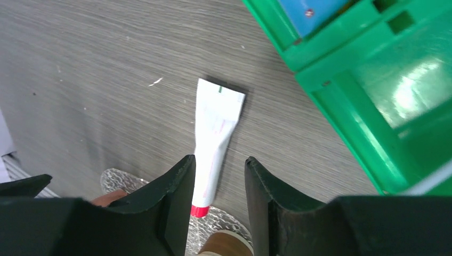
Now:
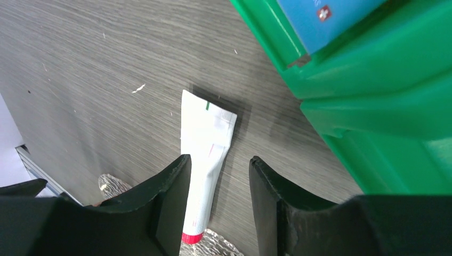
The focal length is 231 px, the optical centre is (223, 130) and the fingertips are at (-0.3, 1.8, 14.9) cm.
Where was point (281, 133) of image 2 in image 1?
[276, 107]
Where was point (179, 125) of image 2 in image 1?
[191, 110]
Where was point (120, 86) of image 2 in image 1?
[138, 81]
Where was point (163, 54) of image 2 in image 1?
[182, 51]
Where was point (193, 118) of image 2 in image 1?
[207, 102]
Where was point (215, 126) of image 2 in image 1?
[227, 104]
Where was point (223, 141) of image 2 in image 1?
[233, 117]
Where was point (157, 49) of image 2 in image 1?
[177, 47]
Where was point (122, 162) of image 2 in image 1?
[130, 153]
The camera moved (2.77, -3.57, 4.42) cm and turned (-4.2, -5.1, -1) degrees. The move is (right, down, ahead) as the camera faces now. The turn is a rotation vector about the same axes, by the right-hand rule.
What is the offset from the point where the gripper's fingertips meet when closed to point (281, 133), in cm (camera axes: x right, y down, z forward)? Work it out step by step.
In image 1: (276, 107)
Lens distortion: small
Without the rotation = (276, 107) rotated by (4.2, 5.1, 1) degrees = (299, 90)
Shift in y = 90 - 133 = -43 px
Pixels from centre = 90 - 130 = -40 px
Depth = (focal length * move down - pixels from centre * move ahead) / shift = (231 * (-3.57) - (-40) * 4.42) / (-43) = (-824.67 - (-176.8)) / (-43) = -647.87 / (-43) = 15.1 cm
Right of the camera = (x - centre x) * depth / focal length = (281 - 223) * 15.1 / 231 = 3.8 cm
Down from the camera = (y - centre y) * depth / focal length = (133 - 130) * 15.1 / 231 = 0.2 cm
Offset = (right, down, depth) - fingertips = (3.8, 0.2, 15.1) - (-0.3, 1.8, 14.9) = (4.1, -1.6, 0.2) cm
Is that point where the fingertips would close? maybe
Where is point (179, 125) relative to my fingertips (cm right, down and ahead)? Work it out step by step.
In image 1: (191, 110)
Lens distortion: small
Without the rotation = (191, 110) rotated by (4.2, 5.1, 1) degrees = (212, 93)
Shift in x = 212 - 179 = 33 px
Pixels from centre = 212 - 223 = -11 px
Depth = (focal length * move right - pixels from centre * move ahead) / shift = (231 * 2.77 - (-11) * 4.42) / 33 = (639.87 - (-48.62)) / 33 = 688.49 / 33 = 20.9 cm
Right of the camera = (x - centre x) * depth / focal length = (179 - 223) * 20.9 / 231 = -4.0 cm
Down from the camera = (y - centre y) * depth / focal length = (125 - 130) * 20.9 / 231 = -0.5 cm
Offset = (right, down, depth) - fingertips = (-4.0, -0.5, 20.9) - (-0.3, 1.8, 14.9) = (-3.7, -2.3, 6.0) cm
Is that point where the fingertips would close? no
